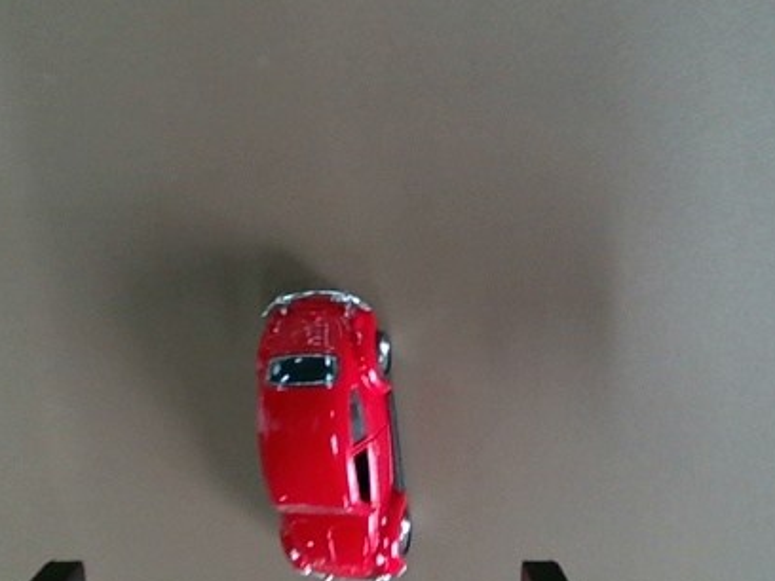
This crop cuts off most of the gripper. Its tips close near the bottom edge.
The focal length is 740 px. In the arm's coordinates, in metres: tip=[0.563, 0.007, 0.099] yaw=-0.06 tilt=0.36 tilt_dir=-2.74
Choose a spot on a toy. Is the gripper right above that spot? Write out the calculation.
Toy: pixel (327, 411)
Going straight down, the gripper lands at: (419, 396)
Offset right in the picture: about -0.021 m
Offset up in the picture: about 0.007 m, after correcting for the viewing angle (in raw pixels, the point is below the landing spot)
Picture right, in the arm's axes = (cos(yaw), sin(yaw)) = (cos(-0.06), sin(-0.06)) = (0.998, -0.060)
Picture up, in the arm's axes = (-sin(yaw), cos(yaw)) = (0.060, 0.998)
Move = offset right * picture right + offset up * picture up = -0.021 * (0.998, -0.060) + 0.007 * (0.060, 0.998) = (-0.021, 0.008) m
Target = tip + move = (0.563, 0.007) + (-0.021, 0.008) = (0.542, 0.015) m
Distance to move = sqrt((-0.021)^2 + 0.008^2) = 0.022 m
Lined up (within 0.02 m)? 0.022 >= 0.02, so no
